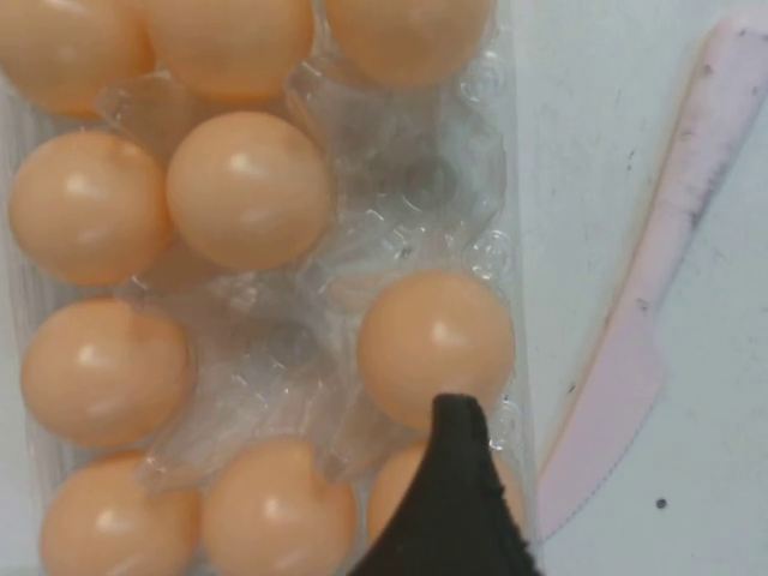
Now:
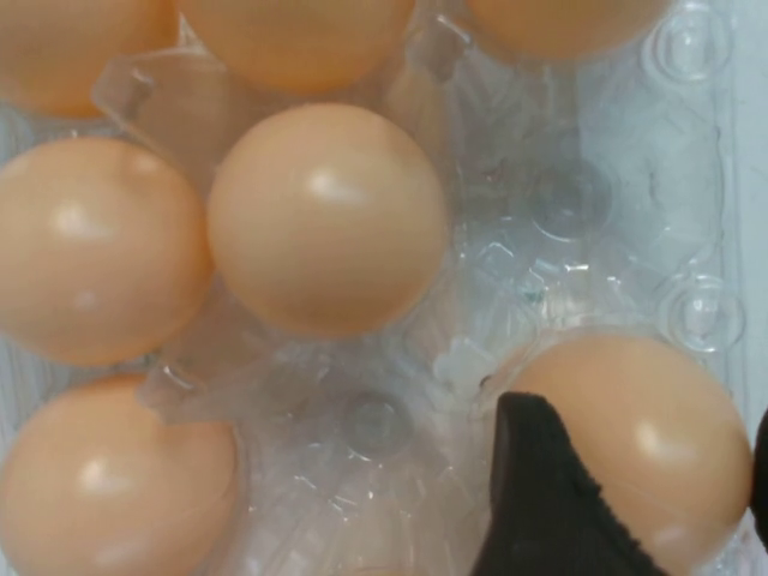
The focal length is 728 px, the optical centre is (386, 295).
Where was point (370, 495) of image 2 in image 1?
[285, 390]
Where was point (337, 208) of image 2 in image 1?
[248, 182]
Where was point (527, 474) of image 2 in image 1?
on the gripper
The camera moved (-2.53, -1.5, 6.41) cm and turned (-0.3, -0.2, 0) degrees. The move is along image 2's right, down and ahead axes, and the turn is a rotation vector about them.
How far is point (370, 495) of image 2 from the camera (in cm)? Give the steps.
Same point in image 1: (285, 390)
Lens distortion: small
With the camera's turn undone = (285, 390) rotated by (0.3, 0.2, 0) degrees = (288, 386)
Disparity in y = 386 - 495 = -109 px
Pixels from centre = 386 - 295 = 91 px
Depth = (focal length * move down - pixels from centre * move ahead) / disparity = (728 * (-1.5) - 91 * 6.41) / (-109) = (-1092 - 583.31) / (-109) = -1675.31 / (-109) = 15.4 cm
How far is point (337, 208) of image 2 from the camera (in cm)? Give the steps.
Same point in image 1: (248, 182)
Lens distortion: small
With the camera's turn undone = (248, 182) rotated by (0.3, 0.2, 0) degrees = (251, 178)
Disparity in x = 251 - 337 = -86 px
Pixels from centre = 251 - 386 = -135 px
Depth = (focal length * move right - pixels from centre * move ahead) / disparity = (728 * (-2.53) - (-135) * 6.41) / (-86) = (-1841.84 - (-865.35)) / (-86) = -976.49 / (-86) = 11.4 cm
